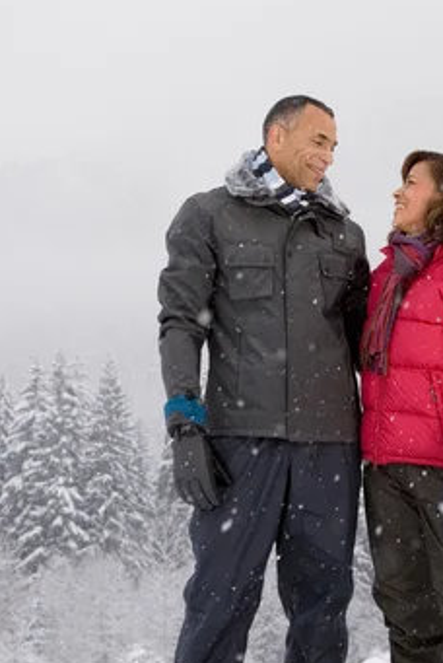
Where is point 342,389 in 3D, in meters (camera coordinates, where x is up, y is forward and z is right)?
(-0.23, 4.28, 0.48)

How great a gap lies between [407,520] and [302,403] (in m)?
0.59

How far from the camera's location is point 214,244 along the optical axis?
4376mm

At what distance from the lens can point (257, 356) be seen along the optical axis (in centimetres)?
423

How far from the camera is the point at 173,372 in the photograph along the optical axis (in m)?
4.20

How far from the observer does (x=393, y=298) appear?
4085 millimetres

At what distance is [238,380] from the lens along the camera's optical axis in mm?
4226

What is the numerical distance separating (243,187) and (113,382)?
1551 inches

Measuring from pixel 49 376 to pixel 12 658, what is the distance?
10.5 metres

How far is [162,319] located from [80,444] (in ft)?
120

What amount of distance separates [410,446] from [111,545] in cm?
3638

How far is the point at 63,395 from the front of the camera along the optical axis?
138 ft

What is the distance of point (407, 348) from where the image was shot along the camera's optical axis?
13.2 feet

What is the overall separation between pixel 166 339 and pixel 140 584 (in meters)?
35.3

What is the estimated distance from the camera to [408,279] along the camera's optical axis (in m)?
4.12

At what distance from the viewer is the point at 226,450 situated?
4.18 meters

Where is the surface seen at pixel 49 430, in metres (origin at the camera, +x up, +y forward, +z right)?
(-3.59, 40.05, -6.22)

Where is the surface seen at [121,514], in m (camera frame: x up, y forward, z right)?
(-6.59, 39.78, -3.60)
